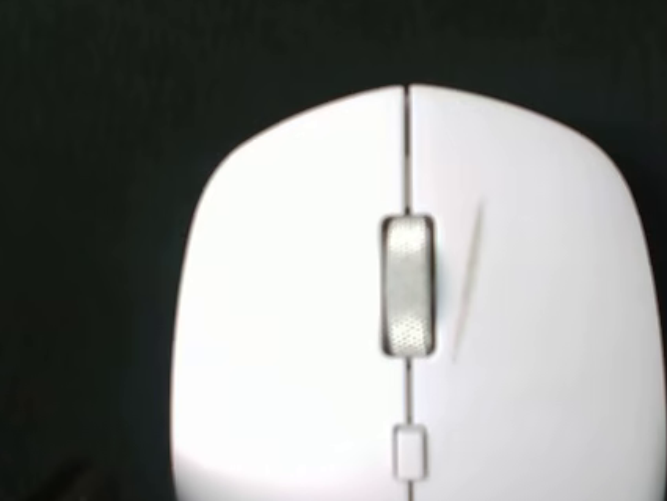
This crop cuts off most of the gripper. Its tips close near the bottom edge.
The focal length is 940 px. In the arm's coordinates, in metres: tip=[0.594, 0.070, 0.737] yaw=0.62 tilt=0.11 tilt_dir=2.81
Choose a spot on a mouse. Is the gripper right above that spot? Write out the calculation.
Mouse: at (419, 380)
Spot straight below the gripper: (413, 489)
Offset right in the image: about 0.001 m
Offset up in the image: about 0.022 m
Image right, in the arm's axes = (cos(yaw), sin(yaw)) = (cos(0.62), sin(0.62)) = (0.814, 0.581)
Image up, in the arm's axes = (-sin(yaw), cos(yaw)) = (-0.581, 0.814)
Move = offset right * image right + offset up * image up = 0.001 * (0.814, 0.581) + 0.022 * (-0.581, 0.814) = (-0.012, 0.018) m
Target = tip + move = (0.594, 0.070) + (-0.012, 0.018) = (0.582, 0.088) m
Length of the move = sqrt((-0.012)^2 + 0.018^2) = 0.022 m
Lined up (within 0.02 m)? 0.022 >= 0.02, so no
